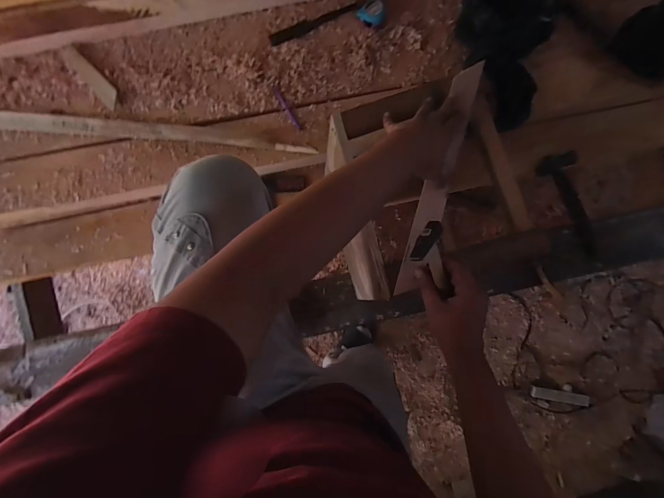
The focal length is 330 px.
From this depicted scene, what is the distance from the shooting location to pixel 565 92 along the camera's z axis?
0.842 m

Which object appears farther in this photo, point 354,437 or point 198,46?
point 198,46

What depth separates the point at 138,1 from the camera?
725mm

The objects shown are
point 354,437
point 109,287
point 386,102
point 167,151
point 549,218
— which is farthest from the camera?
point 109,287

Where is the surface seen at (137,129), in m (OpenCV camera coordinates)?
(-0.470, -0.286, 0.797)

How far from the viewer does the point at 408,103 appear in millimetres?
532

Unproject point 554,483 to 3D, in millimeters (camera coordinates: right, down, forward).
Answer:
(869, 917, 1258)

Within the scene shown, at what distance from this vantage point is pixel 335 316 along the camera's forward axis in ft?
2.688

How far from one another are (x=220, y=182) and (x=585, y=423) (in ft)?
5.620

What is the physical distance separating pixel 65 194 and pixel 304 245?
76.8 centimetres

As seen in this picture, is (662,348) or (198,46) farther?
(662,348)

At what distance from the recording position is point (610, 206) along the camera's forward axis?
4.326 feet

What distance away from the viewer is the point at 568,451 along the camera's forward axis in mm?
1285

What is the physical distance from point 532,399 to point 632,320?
52.2cm

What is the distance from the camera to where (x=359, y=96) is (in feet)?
2.708

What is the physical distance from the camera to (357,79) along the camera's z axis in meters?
0.823

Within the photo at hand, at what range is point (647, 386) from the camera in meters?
1.288

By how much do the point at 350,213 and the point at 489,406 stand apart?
11.79 inches

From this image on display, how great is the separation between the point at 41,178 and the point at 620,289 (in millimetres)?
1970

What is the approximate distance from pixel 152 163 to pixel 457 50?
2.617 feet

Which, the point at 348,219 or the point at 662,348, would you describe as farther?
the point at 662,348

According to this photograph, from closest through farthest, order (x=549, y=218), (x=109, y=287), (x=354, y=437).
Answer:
(x=354, y=437)
(x=549, y=218)
(x=109, y=287)

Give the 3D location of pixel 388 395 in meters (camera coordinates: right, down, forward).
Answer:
(0.118, 0.307, 0.675)
